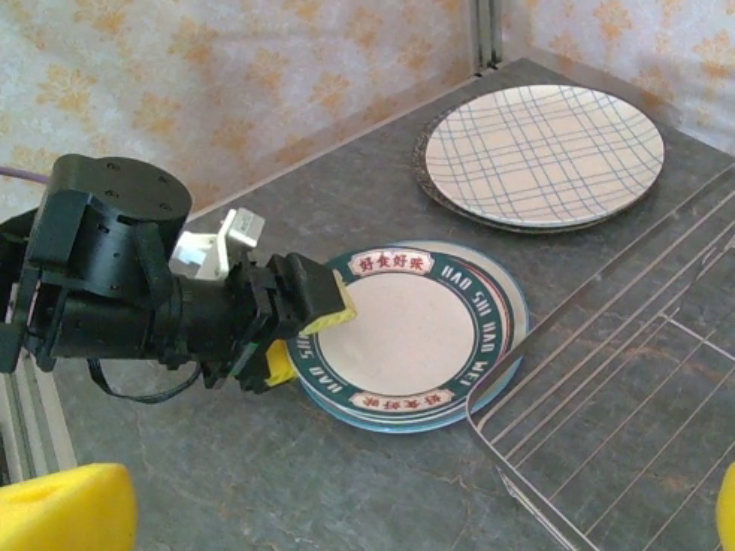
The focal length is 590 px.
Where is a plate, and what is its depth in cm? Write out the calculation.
Position in the image: (540, 156)
Edges: (425, 157), (662, 157)
Span in pixels = 662 - 425 = 237 px
Real span: about 25.1 cm
Depth = focal length * real span / span in pixels = 590 * 25.1 / 237 = 62.5 cm
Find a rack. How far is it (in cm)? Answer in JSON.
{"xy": [732, 339], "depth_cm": 47.8}
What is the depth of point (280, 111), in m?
0.764
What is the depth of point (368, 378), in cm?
47.5
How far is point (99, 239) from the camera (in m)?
0.309
